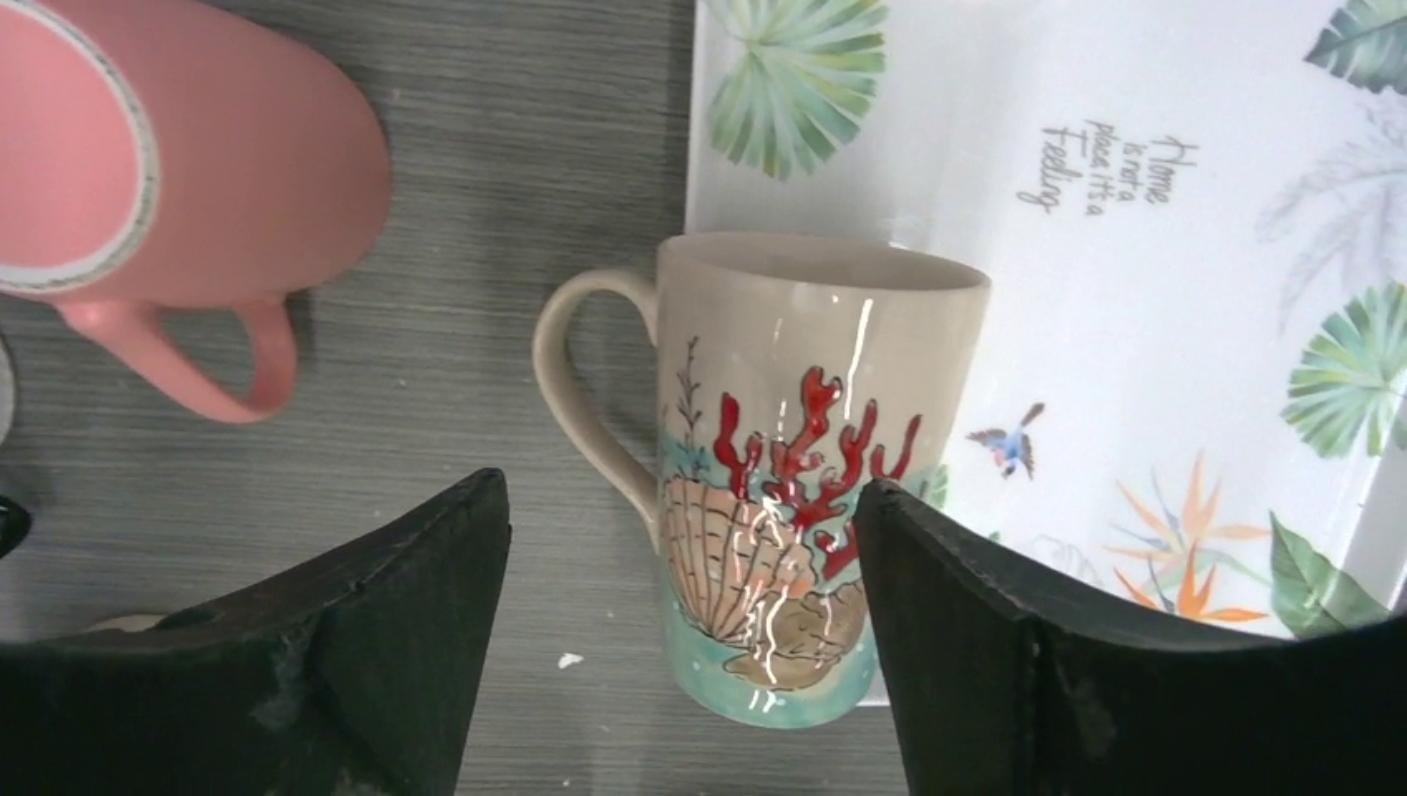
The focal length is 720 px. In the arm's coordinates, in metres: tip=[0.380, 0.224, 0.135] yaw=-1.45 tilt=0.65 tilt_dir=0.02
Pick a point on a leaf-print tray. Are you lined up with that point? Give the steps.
Leaf-print tray: at (1140, 153)
Where the gripper would land if lowered vertically: (669, 430)
Offset right in the picture ~ 0.169 m
Offset up in the picture ~ 0.082 m
Picture right, in the arm's axes = (cos(yaw), sin(yaw)) = (cos(-1.45), sin(-1.45)) = (0.121, -0.993)
Picture up, in the arm's axes = (-sin(yaw), cos(yaw)) = (0.993, 0.121)
Move = offset right * picture right + offset up * picture up = 0.169 * (0.121, -0.993) + 0.082 * (0.993, 0.121) = (0.102, -0.158) m
New position = tip + move = (0.380, 0.224) + (0.102, -0.158) = (0.482, 0.066) m
Distance to move = sqrt(0.102**2 + (-0.158)**2) = 0.188 m
Lined up (within 0.02 m)? 0.188 >= 0.02, so no
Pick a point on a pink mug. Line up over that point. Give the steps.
Pink mug: at (198, 158)
Where the gripper would land if lowered vertically: (669, 430)
Offset right in the picture ~ -0.100 m
Offset up in the picture ~ 0.069 m
Picture right, in the arm's axes = (cos(yaw), sin(yaw)) = (cos(-1.45), sin(-1.45)) = (0.121, -0.993)
Picture up, in the arm's axes = (-sin(yaw), cos(yaw)) = (0.993, 0.121)
Move = offset right * picture right + offset up * picture up = -0.100 * (0.121, -0.993) + 0.069 * (0.993, 0.121) = (0.056, 0.108) m
New position = tip + move = (0.380, 0.224) + (0.056, 0.108) = (0.436, 0.332) m
Distance to move = sqrt(0.056**2 + 0.108**2) = 0.122 m
Lined up before the move (within 0.02 m)? 0.122 >= 0.02, so no
